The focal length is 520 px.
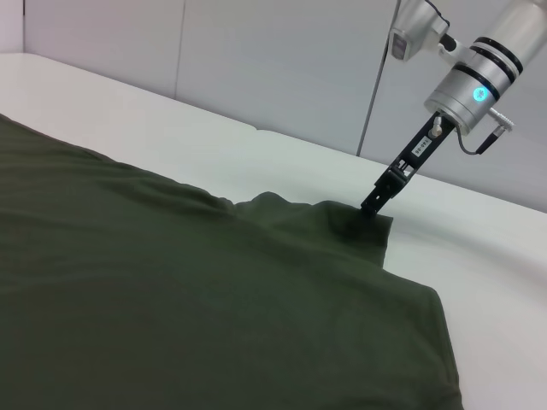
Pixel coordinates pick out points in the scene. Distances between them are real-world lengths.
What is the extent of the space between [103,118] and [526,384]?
2.120ft

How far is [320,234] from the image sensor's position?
21.55 inches

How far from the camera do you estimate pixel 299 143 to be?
0.870 m

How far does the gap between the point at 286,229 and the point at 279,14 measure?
43.8cm

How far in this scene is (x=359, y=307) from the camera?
43.4 cm

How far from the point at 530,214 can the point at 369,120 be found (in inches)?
10.68

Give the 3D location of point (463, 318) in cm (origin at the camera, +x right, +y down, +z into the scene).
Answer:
(17.1, 9.6, 45.8)

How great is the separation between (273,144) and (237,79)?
0.149m

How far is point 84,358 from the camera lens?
33.2cm

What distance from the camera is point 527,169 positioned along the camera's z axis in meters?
0.767

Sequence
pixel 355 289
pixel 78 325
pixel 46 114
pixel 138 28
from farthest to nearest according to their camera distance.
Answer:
pixel 138 28 → pixel 46 114 → pixel 355 289 → pixel 78 325

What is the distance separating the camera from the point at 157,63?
3.095 feet

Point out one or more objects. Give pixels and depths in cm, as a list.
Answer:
- pale wall [282, 60]: 85.5 cm

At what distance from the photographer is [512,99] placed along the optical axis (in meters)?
0.744

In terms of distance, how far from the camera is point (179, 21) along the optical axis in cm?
89.9

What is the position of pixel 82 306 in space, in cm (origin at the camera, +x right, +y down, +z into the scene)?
(-13.3, 7.1, 37.7)

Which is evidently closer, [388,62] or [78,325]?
[78,325]

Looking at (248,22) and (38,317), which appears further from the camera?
(248,22)
